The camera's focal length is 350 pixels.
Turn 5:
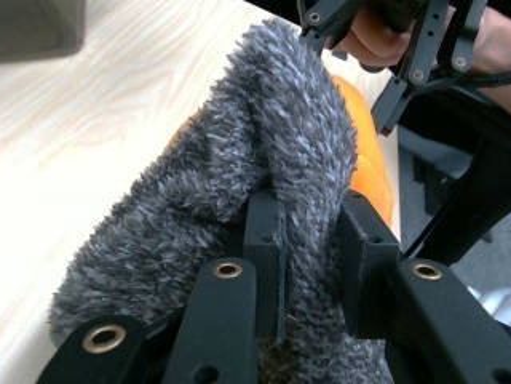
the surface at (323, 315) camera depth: 9.0 cm
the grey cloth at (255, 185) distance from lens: 10.9 cm
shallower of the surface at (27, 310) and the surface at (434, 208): the surface at (27, 310)
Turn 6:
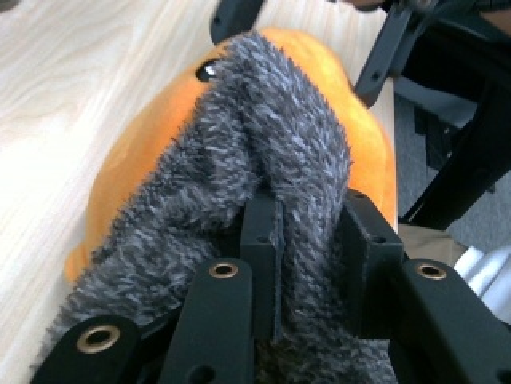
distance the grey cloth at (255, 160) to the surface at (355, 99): 6.5 cm
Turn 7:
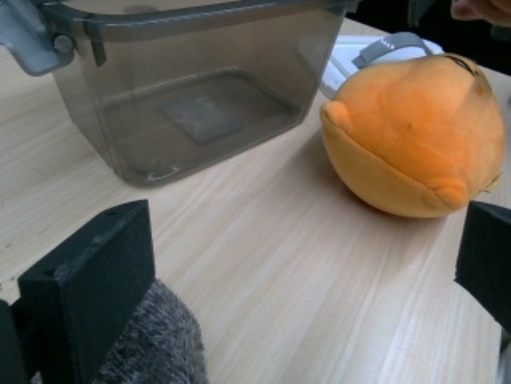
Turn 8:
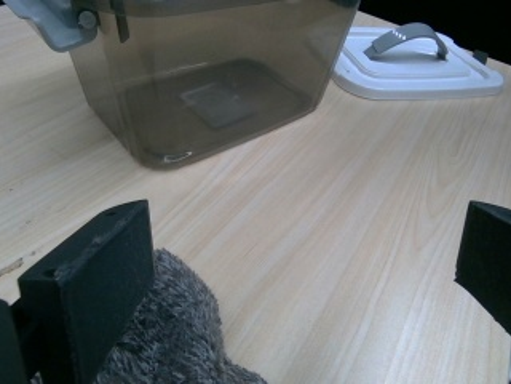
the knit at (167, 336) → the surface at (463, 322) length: 17.5 cm
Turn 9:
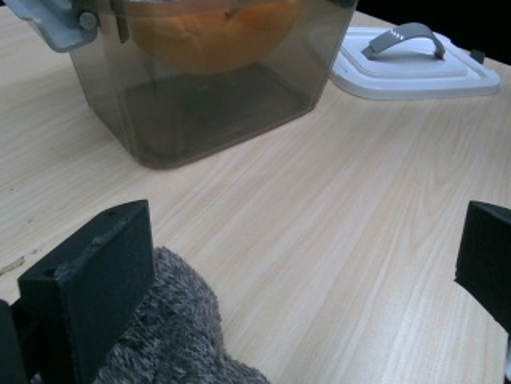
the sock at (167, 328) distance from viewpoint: 16.1 cm
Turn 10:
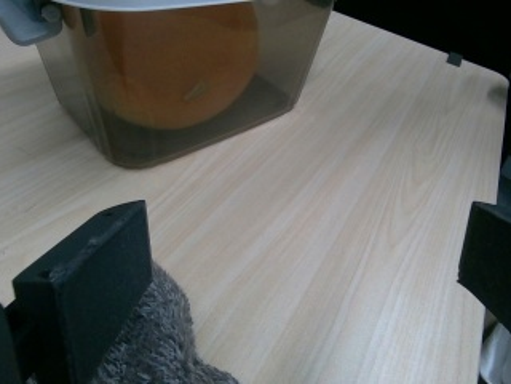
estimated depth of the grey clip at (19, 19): 17.5 cm
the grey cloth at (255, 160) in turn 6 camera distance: 9.9 cm
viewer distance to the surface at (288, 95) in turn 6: 9.7 cm
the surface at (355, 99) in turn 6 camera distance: 14.1 cm
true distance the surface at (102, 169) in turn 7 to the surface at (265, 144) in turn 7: 13.7 cm
